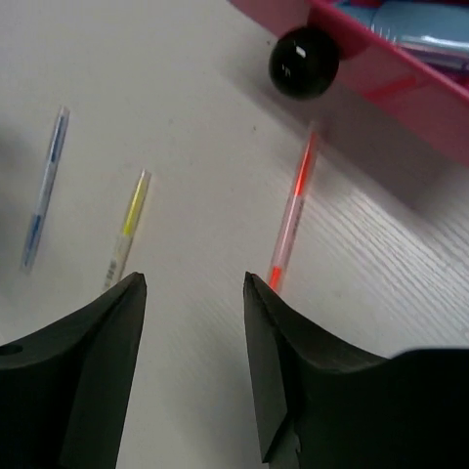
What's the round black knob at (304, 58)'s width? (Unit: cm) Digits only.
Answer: 2.8
